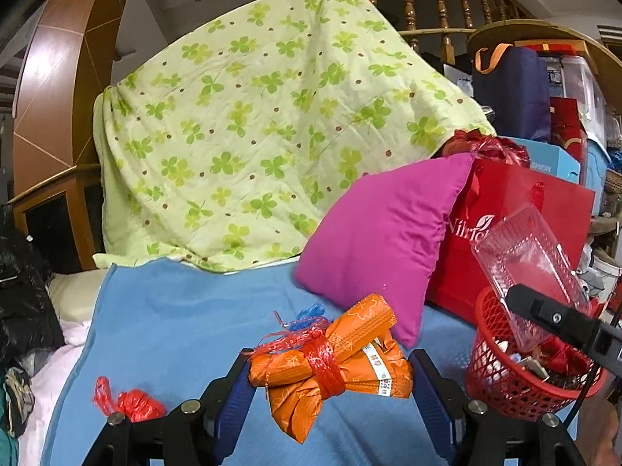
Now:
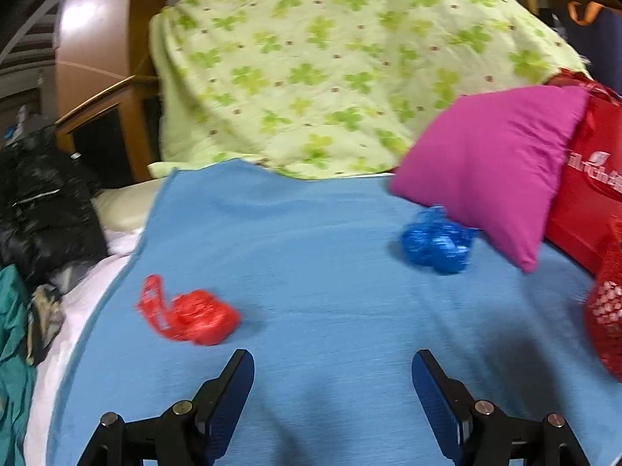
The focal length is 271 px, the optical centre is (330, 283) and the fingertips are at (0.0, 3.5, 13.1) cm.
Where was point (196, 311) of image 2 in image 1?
[135, 405]
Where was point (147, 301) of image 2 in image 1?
[100, 396]
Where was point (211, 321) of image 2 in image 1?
[145, 413]
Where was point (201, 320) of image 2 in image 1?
[139, 412]
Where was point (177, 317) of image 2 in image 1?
[122, 409]
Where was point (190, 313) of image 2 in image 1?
[131, 407]
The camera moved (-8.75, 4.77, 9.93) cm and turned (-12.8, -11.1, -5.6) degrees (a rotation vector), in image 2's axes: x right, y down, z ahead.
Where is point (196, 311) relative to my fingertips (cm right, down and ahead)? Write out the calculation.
Match in image 1: (135, 405)
Lens distortion: too large to triangulate
Depth by eye: about 26.0 cm
Right of the camera: about -14.2 cm
Down from the camera: about 2.9 cm
Offset = (right, down, depth) - fingertips = (-14.2, 2.9, 26.0) - (0.0, 3.5, 13.1) = (-14.2, -0.6, 12.9) cm
Is that point where the fingertips would close? no
